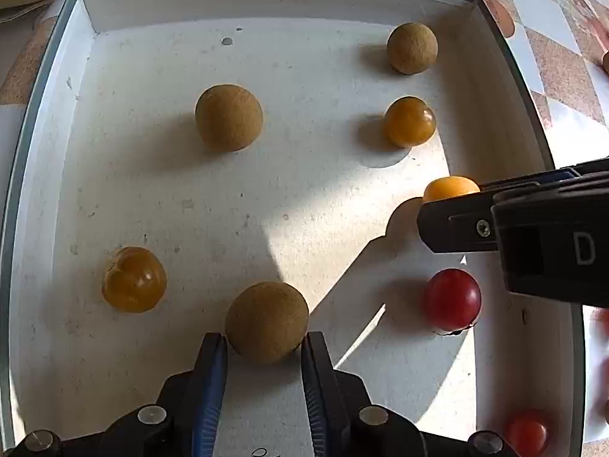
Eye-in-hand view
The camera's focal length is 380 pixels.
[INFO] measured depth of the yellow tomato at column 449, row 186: 5.2 inches
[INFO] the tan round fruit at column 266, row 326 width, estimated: 1.0 inches
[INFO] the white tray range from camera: 5.8 inches
